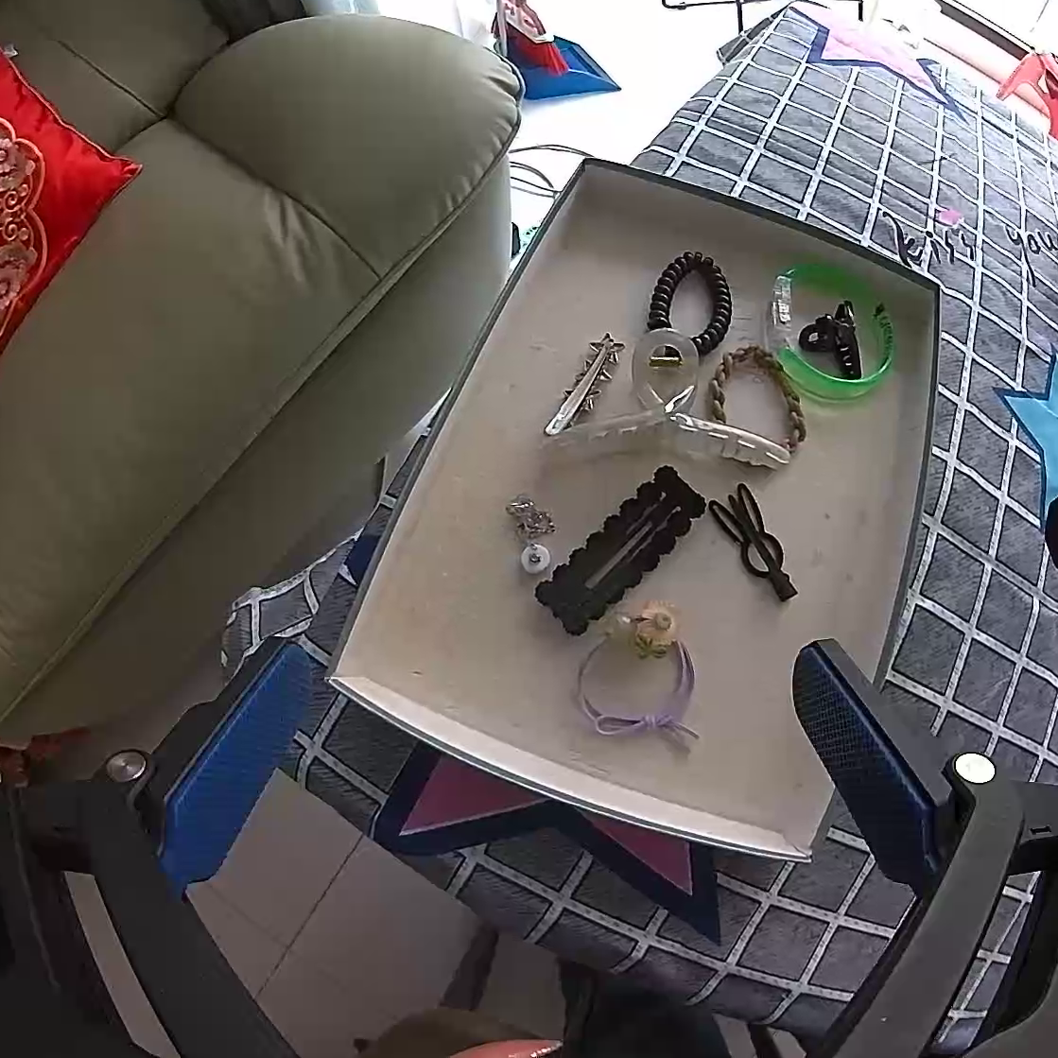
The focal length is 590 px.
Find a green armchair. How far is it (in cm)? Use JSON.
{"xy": [165, 321], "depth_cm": 42.0}
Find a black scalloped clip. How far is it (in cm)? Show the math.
Location: (626, 546)
Edge pixels: (554, 617), (689, 485)
Size in pixels = √((689 − 554)² + (617 − 485)²) = 189 px
True size ≈ 8.2 cm
Depth = focal length × true size ÷ size in pixels = 590 × 8.2 ÷ 189 = 25.6 cm
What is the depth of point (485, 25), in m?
1.045
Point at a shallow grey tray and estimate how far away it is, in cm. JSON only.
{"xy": [918, 434], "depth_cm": 24.2}
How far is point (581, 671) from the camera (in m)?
0.239
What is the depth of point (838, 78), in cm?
36.9
